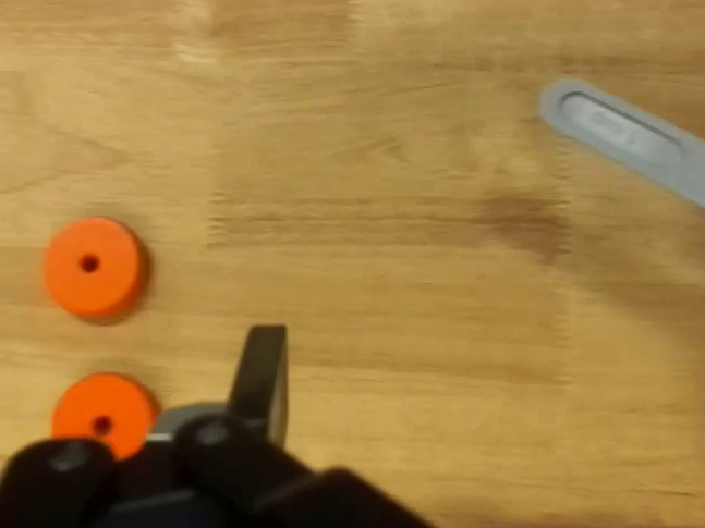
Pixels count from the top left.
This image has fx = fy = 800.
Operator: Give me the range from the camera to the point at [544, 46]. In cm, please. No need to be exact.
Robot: 32 centimeters
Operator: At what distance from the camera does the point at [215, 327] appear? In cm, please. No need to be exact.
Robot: 29 centimeters
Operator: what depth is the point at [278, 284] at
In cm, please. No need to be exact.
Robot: 30 centimeters
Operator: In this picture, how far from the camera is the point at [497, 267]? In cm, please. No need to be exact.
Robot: 30 centimeters
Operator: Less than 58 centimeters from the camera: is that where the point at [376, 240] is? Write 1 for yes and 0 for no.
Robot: 1
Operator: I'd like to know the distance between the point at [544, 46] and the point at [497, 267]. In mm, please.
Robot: 91 millimeters
